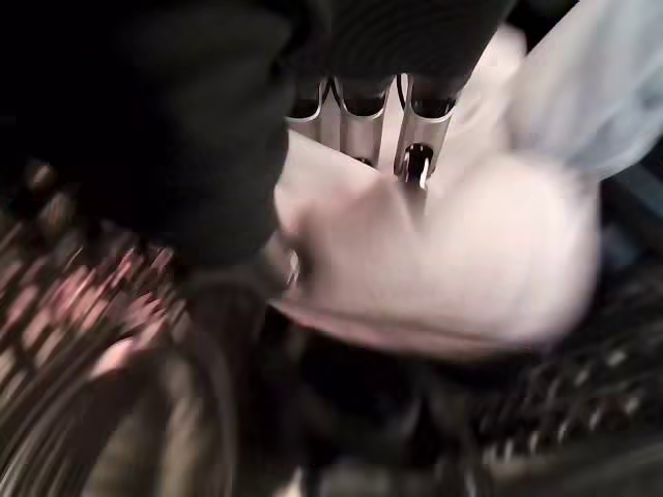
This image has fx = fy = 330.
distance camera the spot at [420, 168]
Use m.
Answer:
0.11 m
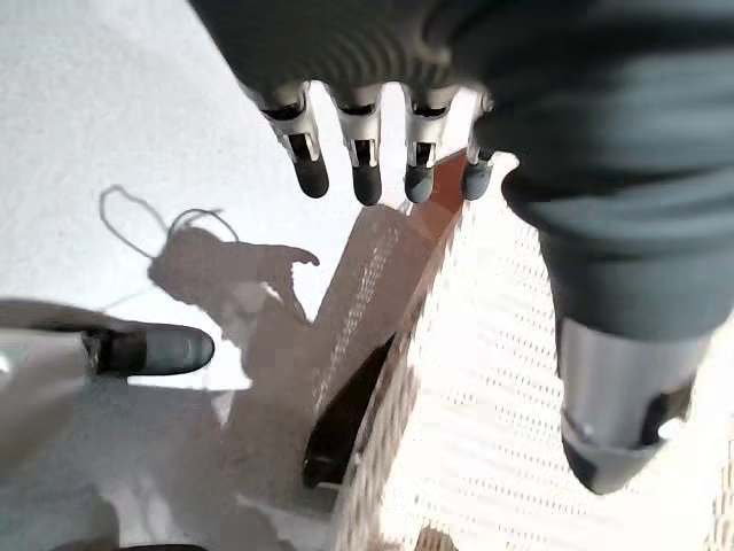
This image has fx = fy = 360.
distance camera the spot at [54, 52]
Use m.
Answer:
0.44 m
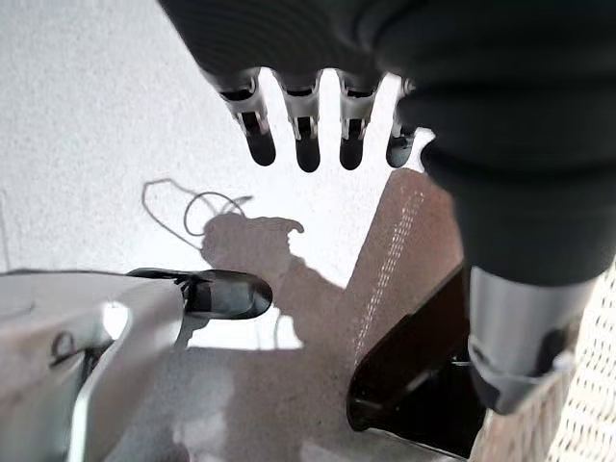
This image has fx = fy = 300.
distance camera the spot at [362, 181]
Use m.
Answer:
0.54 m
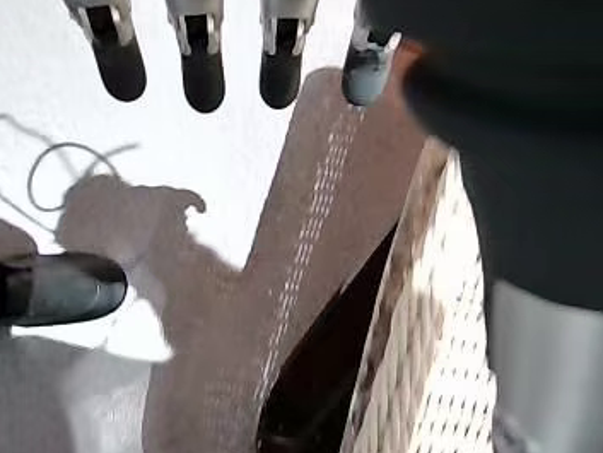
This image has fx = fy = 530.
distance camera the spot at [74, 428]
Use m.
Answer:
0.49 m
